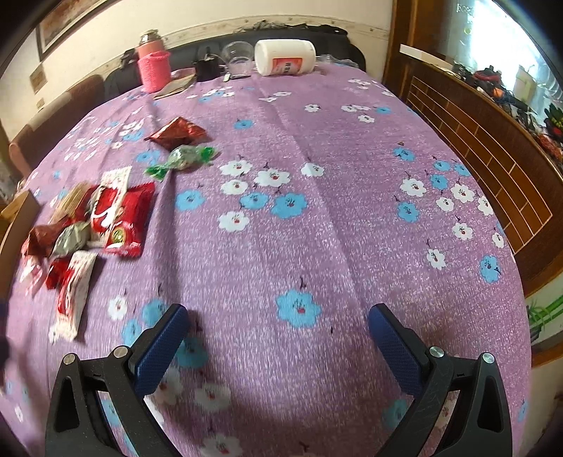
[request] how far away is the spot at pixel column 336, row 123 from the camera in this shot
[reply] 8.5 inches
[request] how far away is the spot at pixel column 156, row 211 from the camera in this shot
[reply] 5.9 inches
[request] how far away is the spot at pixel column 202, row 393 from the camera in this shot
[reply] 3.4 inches
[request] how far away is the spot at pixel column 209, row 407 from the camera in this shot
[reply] 3.3 inches
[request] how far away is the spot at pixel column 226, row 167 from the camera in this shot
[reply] 7.1 inches
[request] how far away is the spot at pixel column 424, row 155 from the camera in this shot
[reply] 7.2 inches
